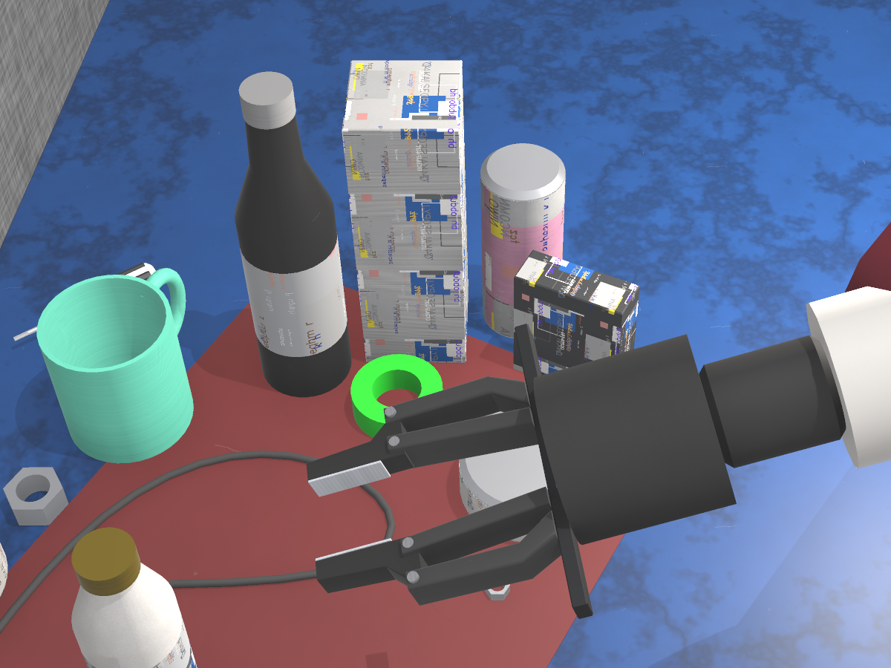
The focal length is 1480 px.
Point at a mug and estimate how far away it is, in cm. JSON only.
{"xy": [129, 392], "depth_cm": 89.3}
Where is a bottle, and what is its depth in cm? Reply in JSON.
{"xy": [125, 607], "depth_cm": 70.3}
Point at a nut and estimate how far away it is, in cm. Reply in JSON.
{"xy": [33, 485], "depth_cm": 92.0}
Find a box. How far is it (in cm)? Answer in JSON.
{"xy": [572, 312], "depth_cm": 91.5}
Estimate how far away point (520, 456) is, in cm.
88.9
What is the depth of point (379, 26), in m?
1.248
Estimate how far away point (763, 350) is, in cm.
57.3
